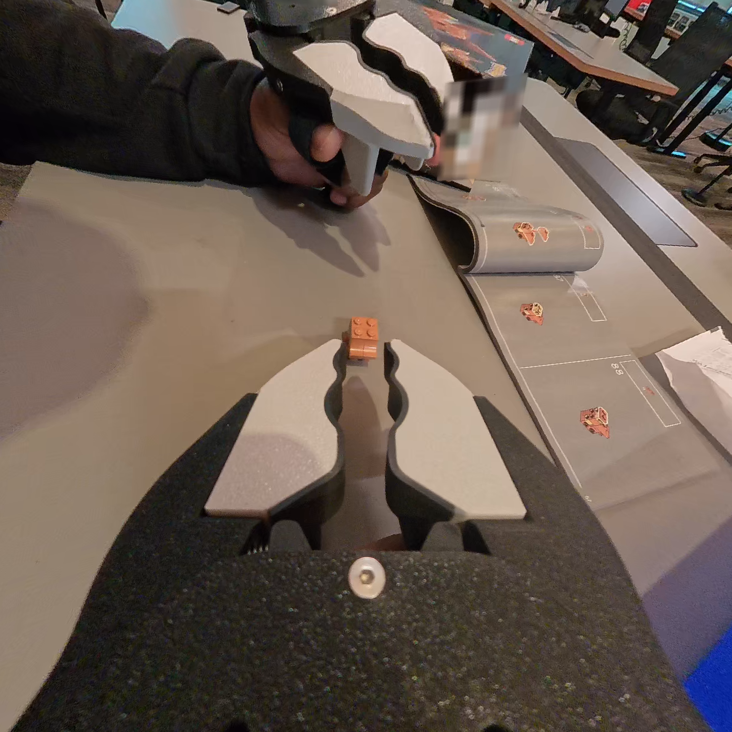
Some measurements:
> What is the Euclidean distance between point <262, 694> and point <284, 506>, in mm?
28 mm.
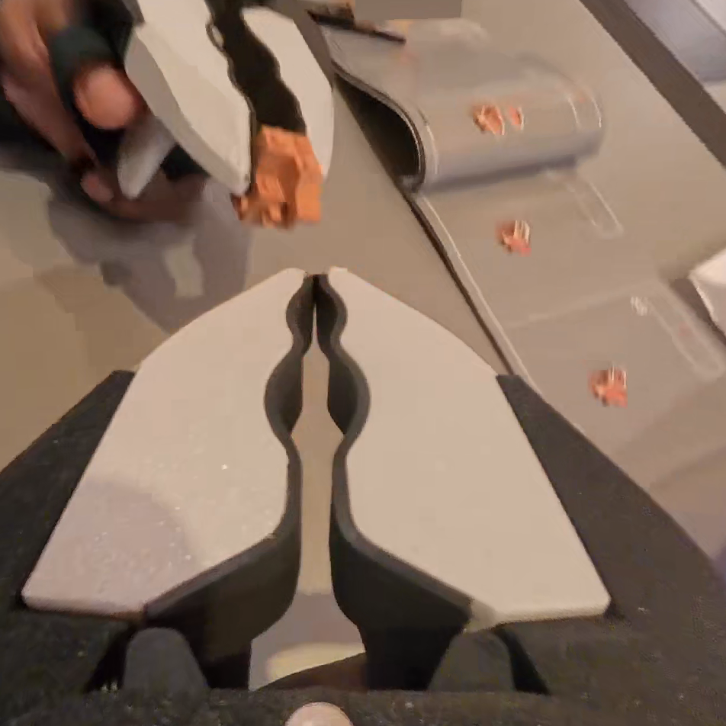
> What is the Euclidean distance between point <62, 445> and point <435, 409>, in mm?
52 mm.
